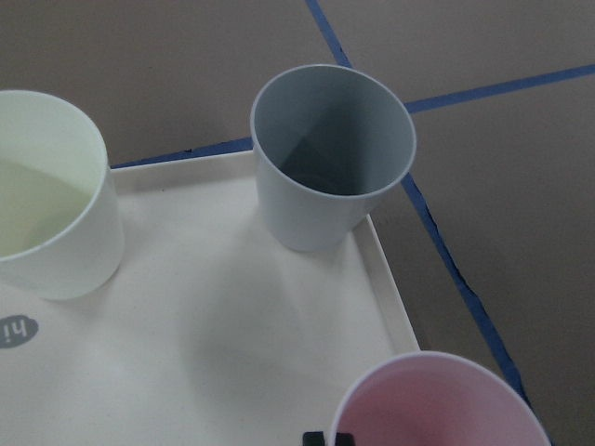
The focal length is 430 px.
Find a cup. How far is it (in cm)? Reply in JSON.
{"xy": [333, 135], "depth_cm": 24.6}
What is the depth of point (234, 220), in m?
0.26
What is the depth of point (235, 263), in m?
0.25
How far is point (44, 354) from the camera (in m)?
0.21
